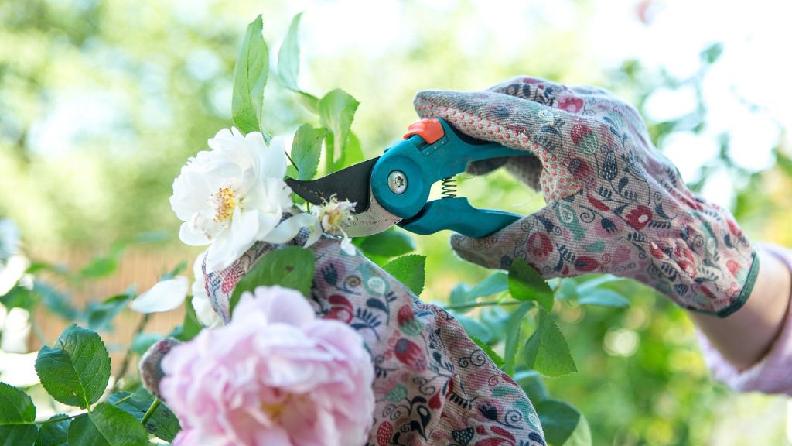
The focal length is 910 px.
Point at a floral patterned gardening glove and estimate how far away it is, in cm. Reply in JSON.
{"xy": [598, 196], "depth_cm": 53.4}
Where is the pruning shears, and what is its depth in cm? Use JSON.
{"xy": [411, 183], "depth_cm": 50.4}
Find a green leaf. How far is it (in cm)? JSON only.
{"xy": [250, 80], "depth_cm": 47.1}
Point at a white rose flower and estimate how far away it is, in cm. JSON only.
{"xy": [233, 196], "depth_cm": 43.4}
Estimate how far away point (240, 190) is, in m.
0.434
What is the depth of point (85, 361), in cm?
45.6
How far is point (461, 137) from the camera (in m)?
0.537
